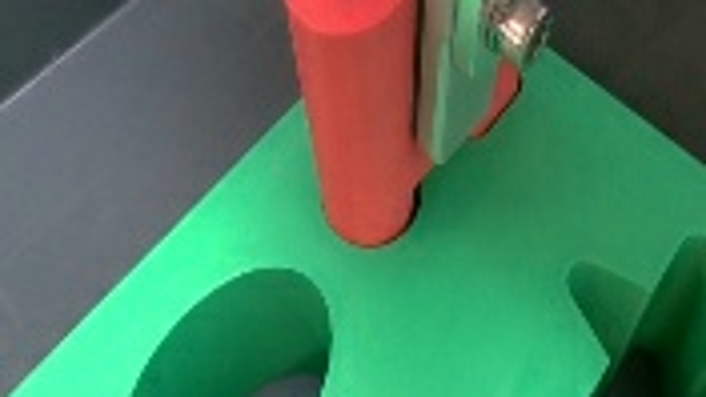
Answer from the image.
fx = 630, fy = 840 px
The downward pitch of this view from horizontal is 55°.
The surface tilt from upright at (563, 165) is 89°.
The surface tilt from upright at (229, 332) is 5°.
